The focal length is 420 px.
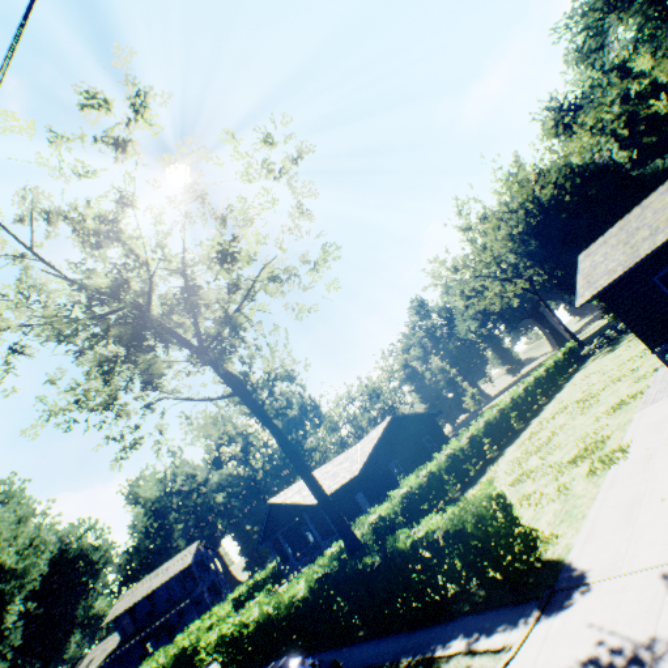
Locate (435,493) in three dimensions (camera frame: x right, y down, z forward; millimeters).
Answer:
(6094, 9379, 24583)

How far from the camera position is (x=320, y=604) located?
608 inches

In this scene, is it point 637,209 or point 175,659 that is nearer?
point 637,209

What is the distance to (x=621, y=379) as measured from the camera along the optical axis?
2243 cm

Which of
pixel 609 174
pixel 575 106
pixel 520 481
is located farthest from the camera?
pixel 575 106

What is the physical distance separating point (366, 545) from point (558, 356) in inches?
1443

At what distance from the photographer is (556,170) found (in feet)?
134

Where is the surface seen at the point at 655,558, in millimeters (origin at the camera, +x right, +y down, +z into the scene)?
(5762, 4011, 7235)

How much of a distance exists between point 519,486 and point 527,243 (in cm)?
3181

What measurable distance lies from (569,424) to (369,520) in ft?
38.0

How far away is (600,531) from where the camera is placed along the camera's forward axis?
30.9 feet

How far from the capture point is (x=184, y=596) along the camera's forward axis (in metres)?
52.8

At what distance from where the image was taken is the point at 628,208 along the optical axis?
38.3 m

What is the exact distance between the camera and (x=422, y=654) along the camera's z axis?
9881mm

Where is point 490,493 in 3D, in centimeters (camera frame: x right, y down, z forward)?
(416, 419, 1089)

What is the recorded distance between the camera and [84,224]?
16157 mm

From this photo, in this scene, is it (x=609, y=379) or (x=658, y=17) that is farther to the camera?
(x=658, y=17)

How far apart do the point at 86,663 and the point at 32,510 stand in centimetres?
3773

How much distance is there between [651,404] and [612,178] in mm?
30100

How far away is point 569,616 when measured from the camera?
741 centimetres

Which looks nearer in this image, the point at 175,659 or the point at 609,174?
the point at 175,659

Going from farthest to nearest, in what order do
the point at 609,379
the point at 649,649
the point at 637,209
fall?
the point at 609,379, the point at 637,209, the point at 649,649

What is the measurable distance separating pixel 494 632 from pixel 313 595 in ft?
28.2
